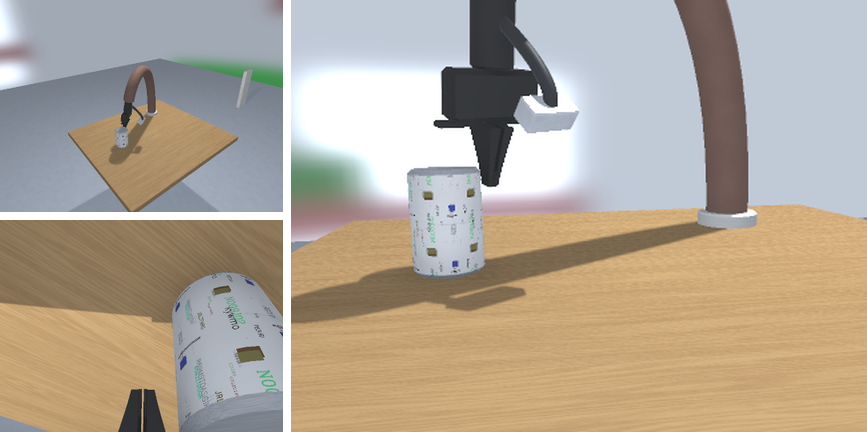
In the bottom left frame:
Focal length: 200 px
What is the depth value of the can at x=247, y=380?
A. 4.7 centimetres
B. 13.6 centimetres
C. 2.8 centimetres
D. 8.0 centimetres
D
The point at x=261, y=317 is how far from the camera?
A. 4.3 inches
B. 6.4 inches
A
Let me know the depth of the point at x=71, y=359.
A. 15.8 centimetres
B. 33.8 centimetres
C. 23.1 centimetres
C
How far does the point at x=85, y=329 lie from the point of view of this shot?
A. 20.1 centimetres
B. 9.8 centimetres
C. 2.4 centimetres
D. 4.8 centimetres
A
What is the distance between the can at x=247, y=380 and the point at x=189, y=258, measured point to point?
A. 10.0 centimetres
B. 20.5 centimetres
A
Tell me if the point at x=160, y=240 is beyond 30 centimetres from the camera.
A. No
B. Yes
A
